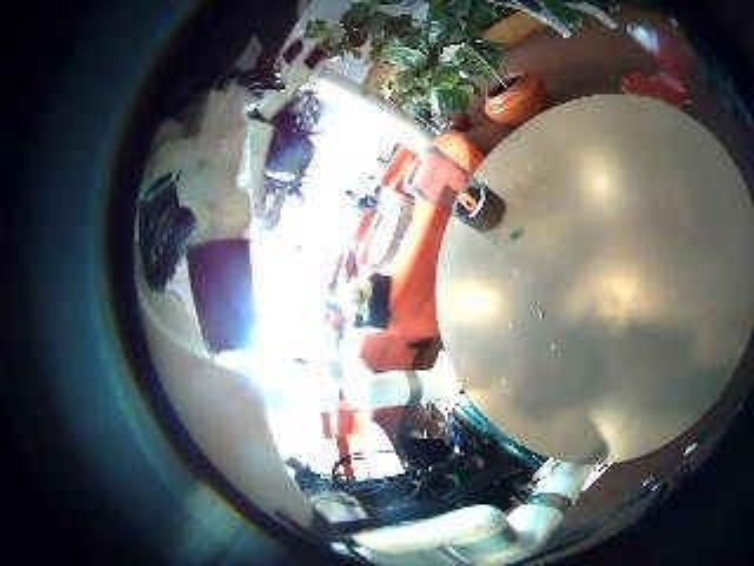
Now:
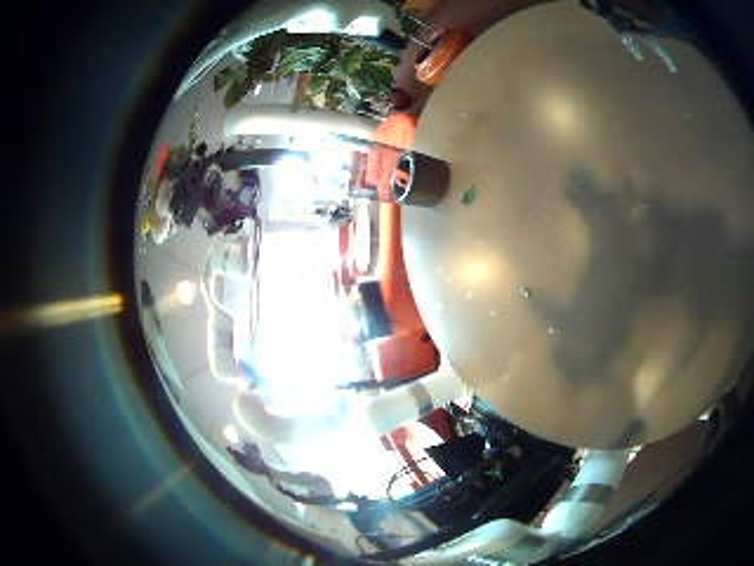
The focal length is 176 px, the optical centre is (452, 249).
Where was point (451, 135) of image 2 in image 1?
[514, 182]
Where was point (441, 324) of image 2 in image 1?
[457, 327]
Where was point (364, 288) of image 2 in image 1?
[376, 279]
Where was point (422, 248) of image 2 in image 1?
[460, 262]
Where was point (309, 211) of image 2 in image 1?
[341, 190]
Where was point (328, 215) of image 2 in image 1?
[356, 200]
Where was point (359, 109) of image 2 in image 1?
[420, 116]
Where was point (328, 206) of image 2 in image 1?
[359, 192]
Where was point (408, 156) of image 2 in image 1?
[481, 189]
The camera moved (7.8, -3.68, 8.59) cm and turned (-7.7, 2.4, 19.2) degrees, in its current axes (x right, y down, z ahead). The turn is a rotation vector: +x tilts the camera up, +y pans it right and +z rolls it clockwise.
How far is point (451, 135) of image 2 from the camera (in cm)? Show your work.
Match in image 1: (514, 182)
Lens distortion: too large to triangulate
Depth by eye ≈ 35.7 cm
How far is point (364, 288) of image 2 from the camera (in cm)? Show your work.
Match in image 1: (376, 279)
Lens distortion: too large to triangulate
Depth by eye ≈ 105.2 cm
